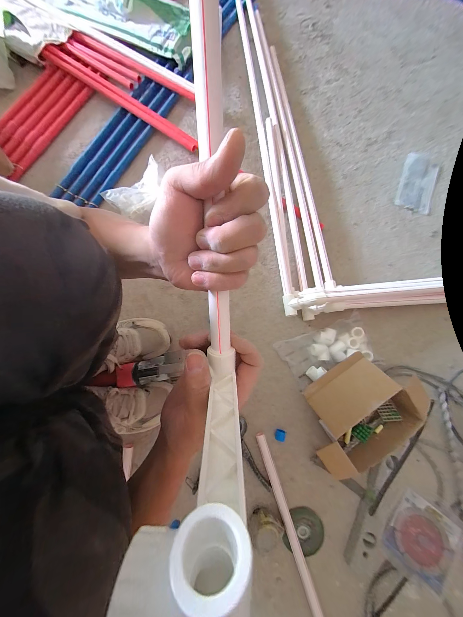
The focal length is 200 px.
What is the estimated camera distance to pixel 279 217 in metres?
0.627

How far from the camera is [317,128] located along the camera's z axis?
0.690 m

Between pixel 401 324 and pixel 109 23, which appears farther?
pixel 109 23

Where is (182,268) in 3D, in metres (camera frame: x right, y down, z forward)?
(-0.045, -0.037, 0.188)

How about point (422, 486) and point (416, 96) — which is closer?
point (422, 486)

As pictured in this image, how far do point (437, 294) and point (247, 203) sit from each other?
0.629 metres

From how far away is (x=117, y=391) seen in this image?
1.419ft

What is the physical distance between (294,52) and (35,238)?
1155mm

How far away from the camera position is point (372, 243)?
60.5 centimetres

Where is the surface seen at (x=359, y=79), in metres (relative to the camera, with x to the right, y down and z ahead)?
(0.463, -0.830, 0.741)

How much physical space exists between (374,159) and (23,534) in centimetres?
100.8

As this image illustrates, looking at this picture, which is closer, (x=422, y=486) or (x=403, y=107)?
(x=422, y=486)

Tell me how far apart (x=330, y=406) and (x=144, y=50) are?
4.058 ft

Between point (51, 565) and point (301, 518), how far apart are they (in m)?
0.560

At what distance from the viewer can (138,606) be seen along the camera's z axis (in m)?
0.070

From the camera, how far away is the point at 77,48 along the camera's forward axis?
26.61 inches

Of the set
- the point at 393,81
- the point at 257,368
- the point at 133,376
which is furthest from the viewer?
the point at 393,81

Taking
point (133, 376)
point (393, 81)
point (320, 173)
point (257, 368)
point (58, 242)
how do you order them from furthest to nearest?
point (393, 81) → point (320, 173) → point (133, 376) → point (257, 368) → point (58, 242)

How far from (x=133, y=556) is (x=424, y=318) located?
2.415 ft

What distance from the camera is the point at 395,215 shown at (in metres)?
0.625

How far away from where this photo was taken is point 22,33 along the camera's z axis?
61.8 cm

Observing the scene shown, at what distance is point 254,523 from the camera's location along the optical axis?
0.441 meters

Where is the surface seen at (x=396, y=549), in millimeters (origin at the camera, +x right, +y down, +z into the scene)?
(357, 521, 443)
